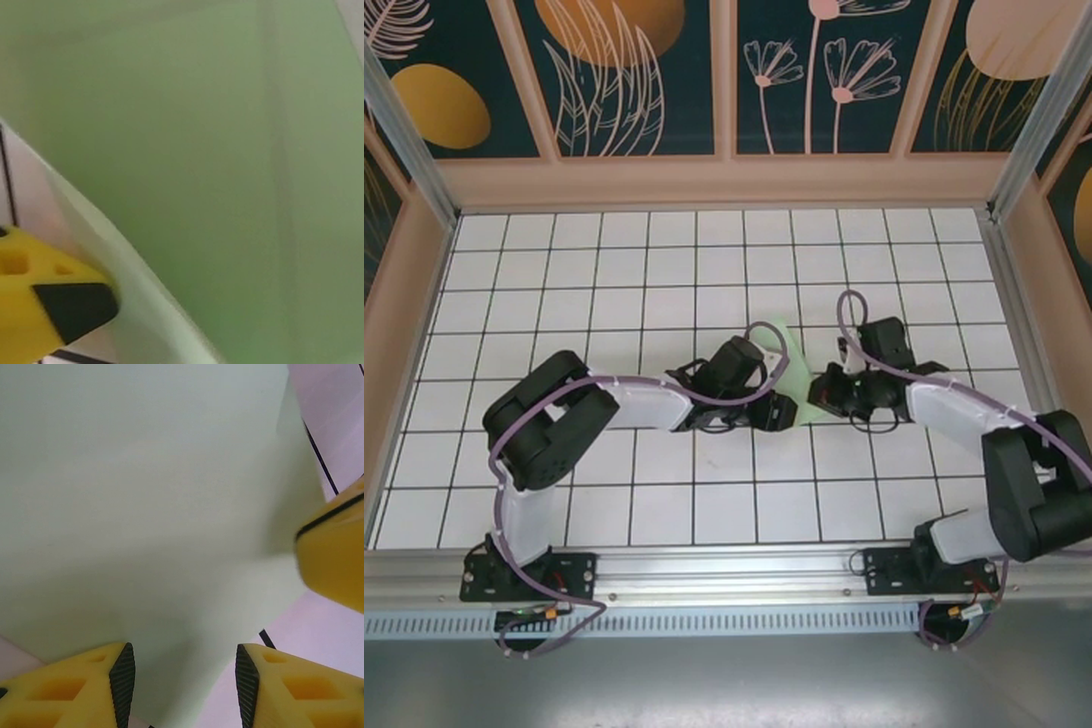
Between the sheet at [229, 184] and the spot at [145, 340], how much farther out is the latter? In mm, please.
26mm.
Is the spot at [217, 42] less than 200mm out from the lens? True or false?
True.
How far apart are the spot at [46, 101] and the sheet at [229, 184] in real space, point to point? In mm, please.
66mm.
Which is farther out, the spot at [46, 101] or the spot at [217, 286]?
The spot at [46, 101].
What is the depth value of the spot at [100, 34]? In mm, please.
141mm.
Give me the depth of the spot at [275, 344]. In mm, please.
127mm.
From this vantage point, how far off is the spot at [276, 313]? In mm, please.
125mm.
